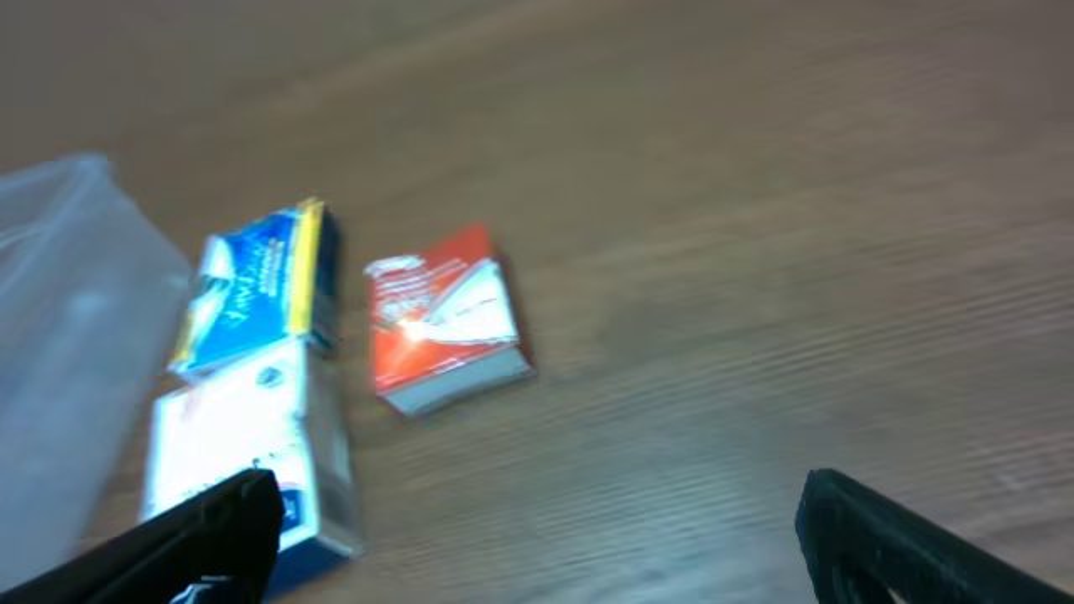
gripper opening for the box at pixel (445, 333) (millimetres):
72
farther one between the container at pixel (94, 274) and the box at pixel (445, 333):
container
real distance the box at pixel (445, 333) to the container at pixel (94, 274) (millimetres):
227
